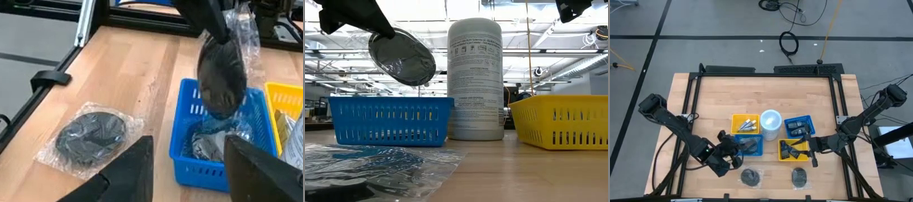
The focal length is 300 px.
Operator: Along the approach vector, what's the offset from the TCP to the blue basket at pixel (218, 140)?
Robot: Roughly 194mm.
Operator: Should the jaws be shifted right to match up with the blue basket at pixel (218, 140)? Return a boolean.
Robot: True
